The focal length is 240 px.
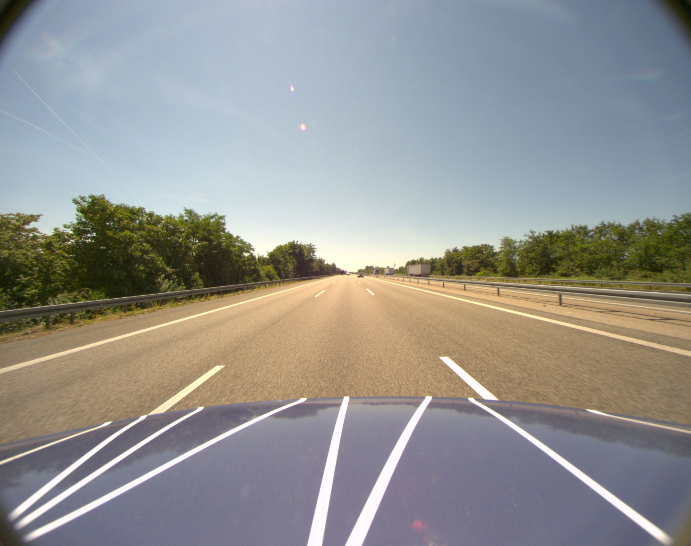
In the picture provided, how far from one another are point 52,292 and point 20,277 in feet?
16.0

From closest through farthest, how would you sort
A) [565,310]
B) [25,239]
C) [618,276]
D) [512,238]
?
[565,310]
[25,239]
[618,276]
[512,238]

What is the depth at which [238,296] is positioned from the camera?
61.9 ft

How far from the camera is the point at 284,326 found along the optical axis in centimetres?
770

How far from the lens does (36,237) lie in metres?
11.2

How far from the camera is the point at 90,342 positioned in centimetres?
662

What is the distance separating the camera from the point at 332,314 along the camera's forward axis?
9.53 metres

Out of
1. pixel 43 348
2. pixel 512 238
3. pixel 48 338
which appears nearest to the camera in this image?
pixel 43 348

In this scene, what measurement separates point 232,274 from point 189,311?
18323mm

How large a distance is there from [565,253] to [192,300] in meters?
46.3

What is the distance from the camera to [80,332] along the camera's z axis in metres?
7.82

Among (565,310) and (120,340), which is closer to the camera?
(120,340)

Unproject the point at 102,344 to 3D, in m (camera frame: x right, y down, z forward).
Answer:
(-6.33, 1.78, 6.28)

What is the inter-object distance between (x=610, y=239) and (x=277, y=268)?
163 ft

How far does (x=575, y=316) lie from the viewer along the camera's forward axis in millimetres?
8043

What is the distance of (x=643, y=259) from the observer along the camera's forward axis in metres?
26.0

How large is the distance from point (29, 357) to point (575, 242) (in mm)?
49029

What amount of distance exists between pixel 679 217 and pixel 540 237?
19.1 m

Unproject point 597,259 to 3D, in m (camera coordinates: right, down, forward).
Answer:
(31.27, -2.03, 30.24)

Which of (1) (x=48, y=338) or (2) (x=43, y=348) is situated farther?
(1) (x=48, y=338)

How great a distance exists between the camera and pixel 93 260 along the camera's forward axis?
45.5 feet

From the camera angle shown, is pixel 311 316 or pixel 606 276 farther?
pixel 606 276

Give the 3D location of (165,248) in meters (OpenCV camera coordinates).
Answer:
(-15.63, -2.31, 20.89)
